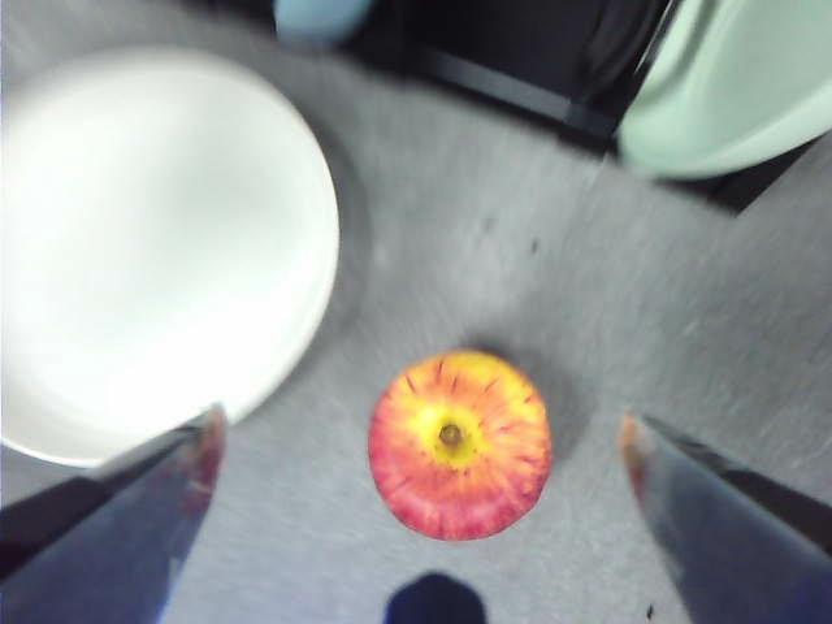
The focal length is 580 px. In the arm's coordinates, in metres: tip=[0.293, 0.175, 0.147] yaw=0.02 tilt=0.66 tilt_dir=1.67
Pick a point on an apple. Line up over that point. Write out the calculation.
Apple: pixel (460, 441)
Where the gripper would land: (437, 443)
Gap right in the image ≈ 0.008 m
Gap up in the image ≈ 0.001 m
Image right, in the arm's axes = (cos(yaw), sin(yaw)) = (cos(0.02), sin(0.02)) = (1.000, 0.020)
Image up, in the arm's axes = (-sin(yaw), cos(yaw)) = (-0.020, 1.000)
Move = gap right · image right + gap up · image up = 0.008 · (1.000, 0.020) + 0.001 · (-0.020, 1.000) = (0.008, 0.001) m
New position = tip + move = (0.293, 0.175) + (0.008, 0.001) = (0.301, 0.176) m
Length of the move = √(0.008² + 0.001²) = 0.008 m
Lined up already (within 0.02 m)? 0.008 < 0.02, so yes
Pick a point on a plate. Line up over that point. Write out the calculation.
Plate: pixel (172, 211)
Where the gripper would land: (437, 443)
Gap right in the image ≈ -0.139 m
Gap up in the image ≈ 0.119 m
Image right, in the arm's axes = (cos(yaw), sin(yaw)) = (cos(0.02), sin(0.02)) = (1.000, 0.020)
Image up, in the arm's axes = (-sin(yaw), cos(yaw)) = (-0.020, 1.000)
Move = gap right · image right + gap up · image up = -0.139 · (1.000, 0.020) + 0.119 · (-0.020, 1.000) = (-0.141, 0.116) m
New position = tip + move = (0.293, 0.175) + (-0.141, 0.116) = (0.152, 0.291) m
Length of the move = √((-0.141)² + 0.116²) = 0.183 m
Lined up already (within 0.02 m)? 0.183 ≥ 0.02, so no
